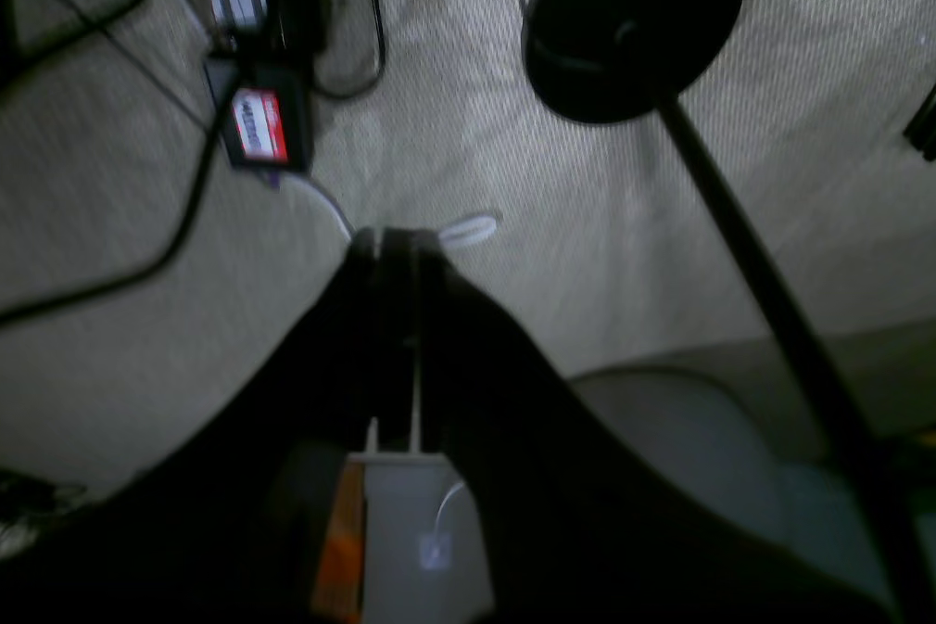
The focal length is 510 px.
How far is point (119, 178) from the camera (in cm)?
73.0
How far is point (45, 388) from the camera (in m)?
1.22
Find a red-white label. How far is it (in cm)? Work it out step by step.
Location: (257, 107)
Edges: (252, 89), (265, 160)
Size in pixels = √((265 − 252)² + (160 − 89)²) = 72 px
True size ≈ 7.9 cm
Distance from the camera = focal length × true size ÷ size in pixels = 510 × 7.9 ÷ 72 = 56.0 cm
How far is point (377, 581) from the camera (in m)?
1.47
